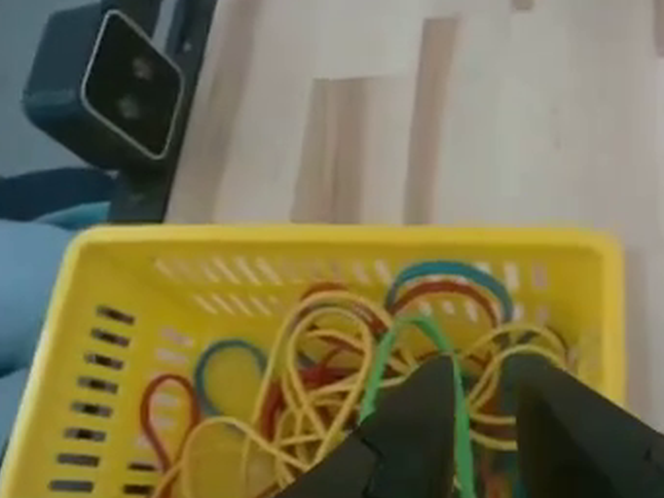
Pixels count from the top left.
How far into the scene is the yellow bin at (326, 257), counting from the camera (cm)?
roughly 17.2 cm

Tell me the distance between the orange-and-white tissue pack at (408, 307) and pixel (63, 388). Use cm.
can't see any orange-and-white tissue pack

